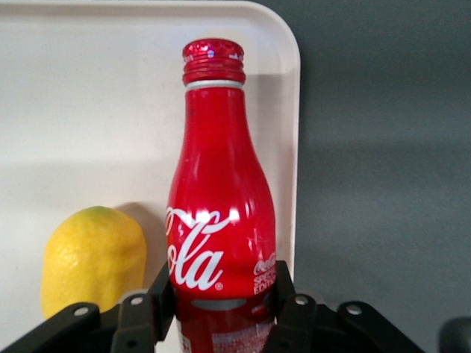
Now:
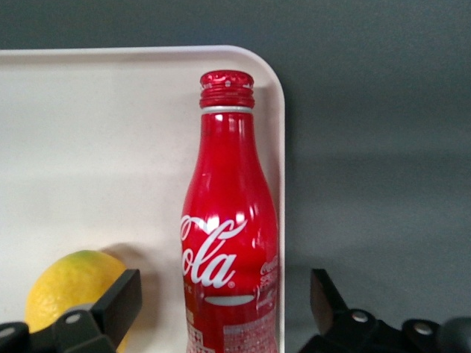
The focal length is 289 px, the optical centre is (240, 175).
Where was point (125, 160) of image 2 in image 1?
[137, 118]
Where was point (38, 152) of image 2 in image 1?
[48, 108]
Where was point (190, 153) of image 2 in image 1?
hidden
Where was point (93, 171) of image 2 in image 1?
[105, 129]
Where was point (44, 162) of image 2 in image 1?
[54, 119]
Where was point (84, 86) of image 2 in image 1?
[96, 40]
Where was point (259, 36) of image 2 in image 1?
out of view
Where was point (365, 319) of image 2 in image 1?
on the gripper
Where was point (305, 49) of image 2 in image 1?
[321, 9]
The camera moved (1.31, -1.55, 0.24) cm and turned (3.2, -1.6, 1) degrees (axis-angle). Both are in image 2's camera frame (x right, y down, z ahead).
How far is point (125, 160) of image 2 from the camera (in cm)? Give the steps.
In image 1: (137, 118)
Lens distortion: small
Corrected for the turn = (137, 118) rotated by (-3.2, 1.6, -1) degrees = (146, 137)
Parallax in y = 137 - 160 = -23 px
Pixels from centre = 137 - 175 = -38 px
Depth = (focal length * move down - pixels from centre * move ahead) / parallax = (289 * (-1.55) - (-38) * 0.24) / (-23) = (-447.95 - (-9.12)) / (-23) = -438.83 / (-23) = 19.1 cm
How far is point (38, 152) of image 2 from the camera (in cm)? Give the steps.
In image 1: (48, 108)
Lens distortion: small
Corrected for the turn = (48, 108) rotated by (-3.2, 1.6, -1) degrees = (60, 129)
Parallax in y = 129 - 152 = -23 px
Pixels from centre = 129 - 175 = -46 px
Depth = (focal length * move down - pixels from centre * move ahead) / parallax = (289 * (-1.55) - (-46) * 0.24) / (-23) = (-447.95 - (-11.04)) / (-23) = -436.91 / (-23) = 19.0 cm
